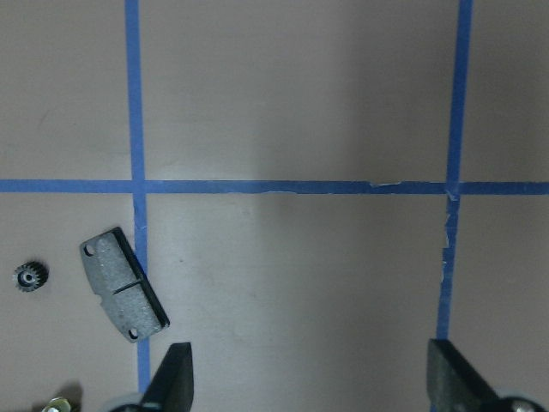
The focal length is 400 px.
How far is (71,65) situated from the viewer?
0.960ft

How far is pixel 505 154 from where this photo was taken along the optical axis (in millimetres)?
303

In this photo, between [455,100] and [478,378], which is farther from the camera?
[455,100]

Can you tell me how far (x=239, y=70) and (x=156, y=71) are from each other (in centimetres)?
6.1

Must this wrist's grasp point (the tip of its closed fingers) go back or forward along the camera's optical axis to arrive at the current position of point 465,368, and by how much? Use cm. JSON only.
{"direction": "back", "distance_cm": 3.8}

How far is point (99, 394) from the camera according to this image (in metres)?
0.330

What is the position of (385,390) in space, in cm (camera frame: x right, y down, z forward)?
(9.0, 15.3, 33.1)

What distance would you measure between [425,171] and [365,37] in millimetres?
109

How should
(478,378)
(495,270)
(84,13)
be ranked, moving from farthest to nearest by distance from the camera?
(495,270) > (84,13) > (478,378)

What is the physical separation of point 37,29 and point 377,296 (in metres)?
0.326

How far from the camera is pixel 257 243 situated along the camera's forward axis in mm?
312

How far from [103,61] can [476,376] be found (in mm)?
300

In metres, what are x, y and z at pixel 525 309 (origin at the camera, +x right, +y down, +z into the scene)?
(0.201, 0.082, 0.321)

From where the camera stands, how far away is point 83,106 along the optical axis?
29.7cm

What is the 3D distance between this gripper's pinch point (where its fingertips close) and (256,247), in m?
0.157

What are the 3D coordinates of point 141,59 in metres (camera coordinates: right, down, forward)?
(-0.100, -0.109, 0.292)

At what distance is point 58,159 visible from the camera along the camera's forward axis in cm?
30.2

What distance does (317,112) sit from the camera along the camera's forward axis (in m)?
0.298

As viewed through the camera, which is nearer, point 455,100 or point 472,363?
point 455,100

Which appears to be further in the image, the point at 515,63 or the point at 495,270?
the point at 495,270

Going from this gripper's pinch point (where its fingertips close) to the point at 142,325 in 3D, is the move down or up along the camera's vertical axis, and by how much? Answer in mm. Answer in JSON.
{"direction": "down", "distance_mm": 35}

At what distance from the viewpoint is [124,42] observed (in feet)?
0.953

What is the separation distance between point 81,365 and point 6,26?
267 mm

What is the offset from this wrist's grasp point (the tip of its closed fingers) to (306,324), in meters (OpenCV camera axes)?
(0.012, 0.037, 0.162)

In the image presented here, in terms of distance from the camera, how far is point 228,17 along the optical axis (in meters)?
0.288

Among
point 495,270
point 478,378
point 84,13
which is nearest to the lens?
point 478,378

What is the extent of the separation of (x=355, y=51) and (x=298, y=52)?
0.041 meters
